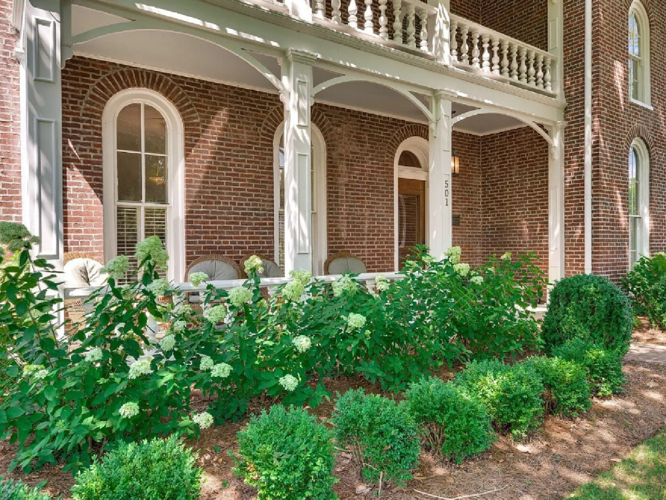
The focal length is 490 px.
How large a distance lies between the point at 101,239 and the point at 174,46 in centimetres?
259

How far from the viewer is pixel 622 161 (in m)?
9.16

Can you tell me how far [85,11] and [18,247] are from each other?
3250mm

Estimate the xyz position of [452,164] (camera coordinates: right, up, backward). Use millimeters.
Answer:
(2337, 1667, -9625)

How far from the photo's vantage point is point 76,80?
20.4 feet

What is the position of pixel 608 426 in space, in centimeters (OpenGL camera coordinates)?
(216, -138, -384)

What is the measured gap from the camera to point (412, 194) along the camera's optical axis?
10.1m

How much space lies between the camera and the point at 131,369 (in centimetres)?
256

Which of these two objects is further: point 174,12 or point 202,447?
point 174,12

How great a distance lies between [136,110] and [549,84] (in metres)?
7.10

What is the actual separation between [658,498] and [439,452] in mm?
1237

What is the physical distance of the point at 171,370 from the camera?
2777 millimetres

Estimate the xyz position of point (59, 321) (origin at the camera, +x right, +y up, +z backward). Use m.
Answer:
(-2.35, -0.62, -4.22)

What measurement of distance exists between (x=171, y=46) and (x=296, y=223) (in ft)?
8.51

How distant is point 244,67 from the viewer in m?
6.57

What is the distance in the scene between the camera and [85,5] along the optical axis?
4.59 metres

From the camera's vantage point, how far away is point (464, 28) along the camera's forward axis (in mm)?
7914

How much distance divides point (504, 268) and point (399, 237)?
455 cm

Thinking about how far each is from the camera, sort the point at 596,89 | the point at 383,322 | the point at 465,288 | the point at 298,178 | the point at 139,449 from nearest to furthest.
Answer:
1. the point at 139,449
2. the point at 383,322
3. the point at 465,288
4. the point at 298,178
5. the point at 596,89

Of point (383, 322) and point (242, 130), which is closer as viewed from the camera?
point (383, 322)

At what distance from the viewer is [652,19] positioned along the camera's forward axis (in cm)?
1019

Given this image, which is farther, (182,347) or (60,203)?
(60,203)

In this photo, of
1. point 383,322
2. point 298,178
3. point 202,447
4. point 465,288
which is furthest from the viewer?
point 298,178
